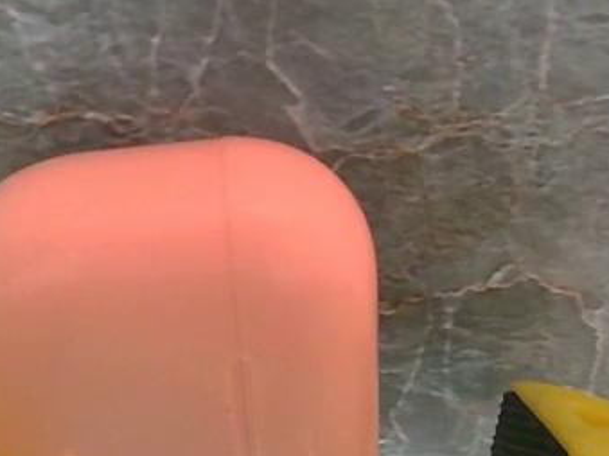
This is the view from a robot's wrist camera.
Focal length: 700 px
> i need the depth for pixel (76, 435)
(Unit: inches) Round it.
3 inches
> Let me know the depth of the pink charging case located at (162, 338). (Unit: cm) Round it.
7 centimeters
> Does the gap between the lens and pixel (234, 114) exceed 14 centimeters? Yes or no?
No
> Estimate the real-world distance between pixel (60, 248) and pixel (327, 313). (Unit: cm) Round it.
3 centimeters
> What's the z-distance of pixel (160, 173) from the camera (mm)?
69 millimeters
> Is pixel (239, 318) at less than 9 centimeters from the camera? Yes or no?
Yes
